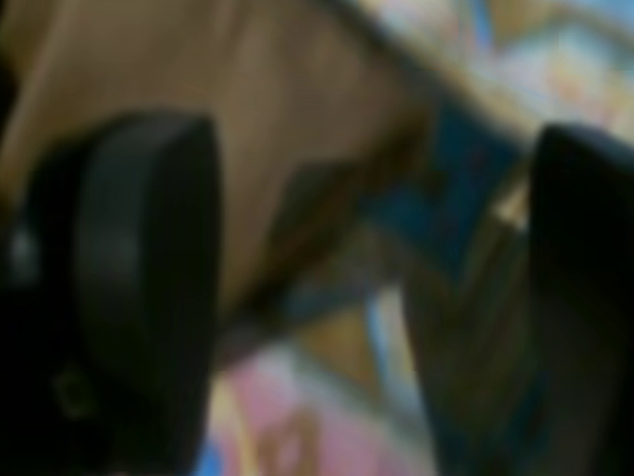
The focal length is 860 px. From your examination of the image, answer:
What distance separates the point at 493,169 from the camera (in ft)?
0.519

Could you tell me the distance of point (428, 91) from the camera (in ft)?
0.538

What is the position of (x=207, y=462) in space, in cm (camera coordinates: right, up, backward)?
(-2.2, -4.6, -17.8)

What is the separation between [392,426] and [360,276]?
0.029m

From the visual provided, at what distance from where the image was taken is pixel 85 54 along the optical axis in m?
0.171

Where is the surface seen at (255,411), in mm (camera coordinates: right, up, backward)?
(-12, -35, -174)

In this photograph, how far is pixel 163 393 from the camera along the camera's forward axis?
0.298 feet

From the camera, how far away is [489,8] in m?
0.160

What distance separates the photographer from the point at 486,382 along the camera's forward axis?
15.7 cm

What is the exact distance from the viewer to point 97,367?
8.8 centimetres

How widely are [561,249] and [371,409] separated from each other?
76 millimetres

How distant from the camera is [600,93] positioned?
15.2 cm

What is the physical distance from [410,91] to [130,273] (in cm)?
9.5

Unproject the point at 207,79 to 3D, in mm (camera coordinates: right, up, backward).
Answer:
(-20, 30, -162)

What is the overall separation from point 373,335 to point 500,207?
0.114 ft

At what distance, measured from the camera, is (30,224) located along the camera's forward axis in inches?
3.34
